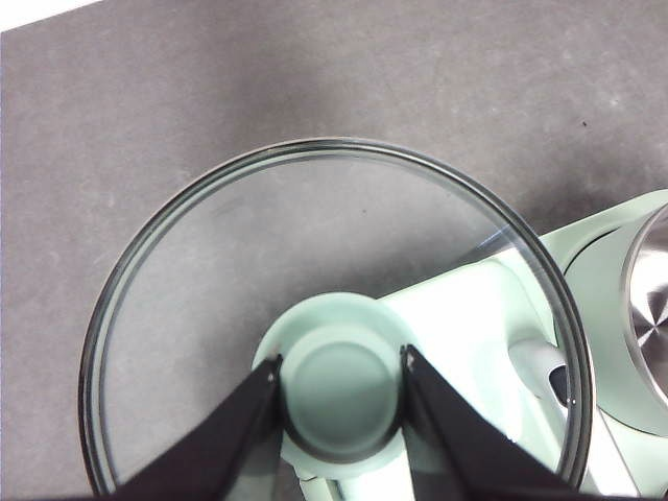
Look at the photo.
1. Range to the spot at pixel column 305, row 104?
Approximately 0.444 m
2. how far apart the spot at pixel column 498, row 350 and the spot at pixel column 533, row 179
Approximately 0.193 m
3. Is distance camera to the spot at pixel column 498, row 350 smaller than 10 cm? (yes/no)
No
